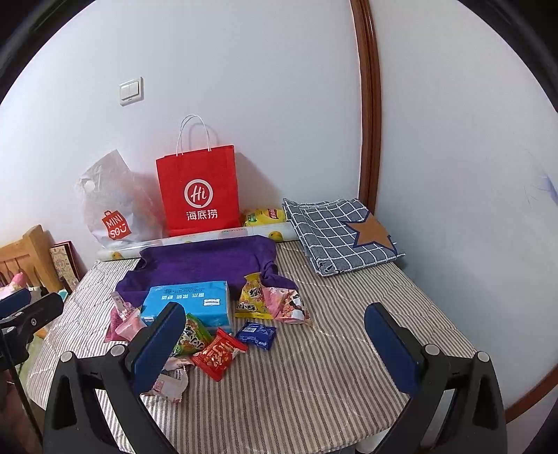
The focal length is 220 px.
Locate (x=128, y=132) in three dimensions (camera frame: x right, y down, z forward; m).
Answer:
(-0.482, -0.362, 0.517)

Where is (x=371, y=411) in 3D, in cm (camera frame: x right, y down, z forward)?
(12.8, 22.4, 19.7)

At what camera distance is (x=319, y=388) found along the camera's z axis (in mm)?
244

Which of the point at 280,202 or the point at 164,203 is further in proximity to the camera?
the point at 280,202

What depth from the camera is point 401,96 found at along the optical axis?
452 millimetres

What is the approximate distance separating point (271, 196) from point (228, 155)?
24.2 cm

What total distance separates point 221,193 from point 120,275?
0.373m

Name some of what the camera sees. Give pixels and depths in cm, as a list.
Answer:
- yellow packet [253, 297]: 34.8 cm
- folded checked cloth [340, 236]: 57.4 cm
- small blue packet [256, 334]: 31.6 cm
- red packet [218, 353]: 27.4 cm

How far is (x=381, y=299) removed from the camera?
394mm

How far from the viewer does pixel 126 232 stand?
536mm

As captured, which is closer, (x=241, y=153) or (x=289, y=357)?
(x=289, y=357)

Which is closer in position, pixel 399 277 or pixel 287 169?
pixel 399 277

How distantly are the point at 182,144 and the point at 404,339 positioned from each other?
2.339 feet

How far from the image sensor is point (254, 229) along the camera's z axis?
60.4 centimetres

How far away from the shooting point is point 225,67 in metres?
0.485

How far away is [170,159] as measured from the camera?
1.669 feet

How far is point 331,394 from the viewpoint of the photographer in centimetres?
23.3

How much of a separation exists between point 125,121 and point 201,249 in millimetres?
514
